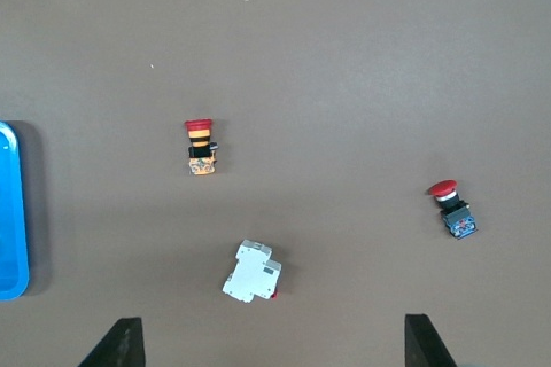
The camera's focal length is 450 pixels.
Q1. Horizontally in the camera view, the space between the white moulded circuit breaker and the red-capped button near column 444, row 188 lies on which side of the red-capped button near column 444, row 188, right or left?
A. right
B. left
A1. B. left

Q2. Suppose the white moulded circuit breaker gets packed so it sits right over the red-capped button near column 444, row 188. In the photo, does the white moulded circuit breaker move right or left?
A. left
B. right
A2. B. right

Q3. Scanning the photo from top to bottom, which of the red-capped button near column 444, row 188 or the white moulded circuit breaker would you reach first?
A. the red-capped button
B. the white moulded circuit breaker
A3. A. the red-capped button

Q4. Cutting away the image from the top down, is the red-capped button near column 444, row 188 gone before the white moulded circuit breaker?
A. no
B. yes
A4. B. yes

